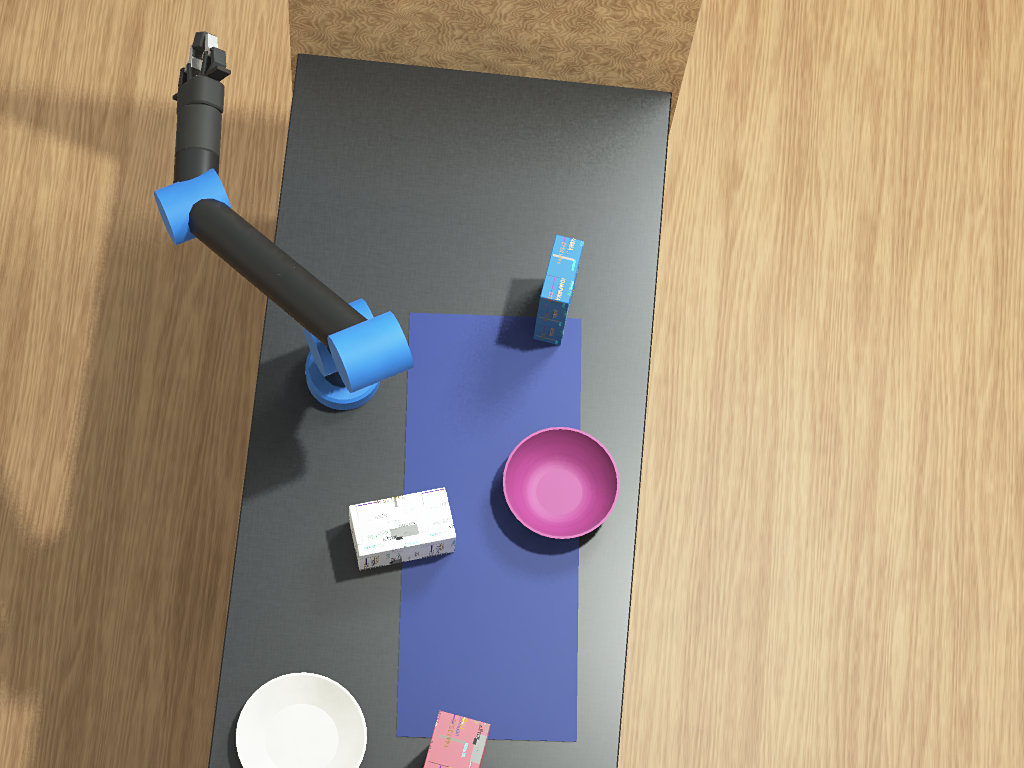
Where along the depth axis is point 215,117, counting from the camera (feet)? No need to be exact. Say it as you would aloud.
thirteen feet
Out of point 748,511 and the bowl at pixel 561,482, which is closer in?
the bowl at pixel 561,482
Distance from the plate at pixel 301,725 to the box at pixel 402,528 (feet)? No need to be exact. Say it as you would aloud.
one foot
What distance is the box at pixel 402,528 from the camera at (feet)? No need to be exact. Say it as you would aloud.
thirteen feet
